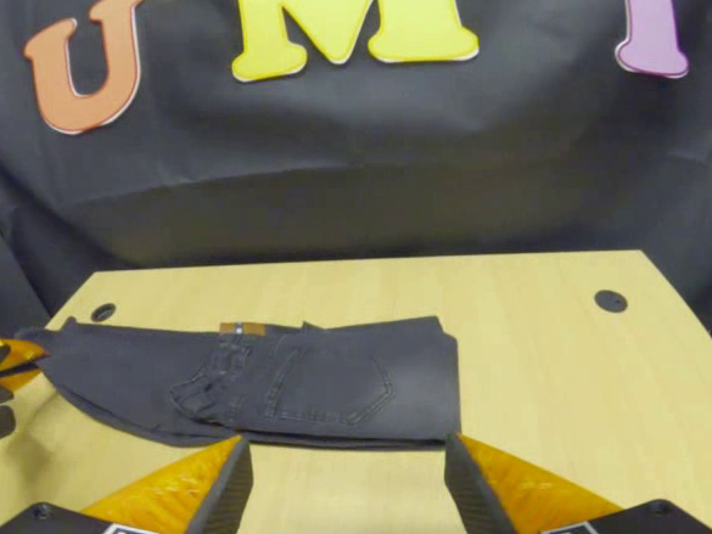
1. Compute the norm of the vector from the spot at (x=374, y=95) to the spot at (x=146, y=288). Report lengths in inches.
23.0 in
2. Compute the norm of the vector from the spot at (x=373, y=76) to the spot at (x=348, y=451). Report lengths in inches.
21.2 in
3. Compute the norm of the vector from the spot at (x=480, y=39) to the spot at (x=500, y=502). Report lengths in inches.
22.5 in
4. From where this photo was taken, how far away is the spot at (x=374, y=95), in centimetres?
51.1 cm
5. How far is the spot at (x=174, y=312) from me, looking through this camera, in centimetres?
61.5 cm
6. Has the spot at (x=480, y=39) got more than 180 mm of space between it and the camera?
yes
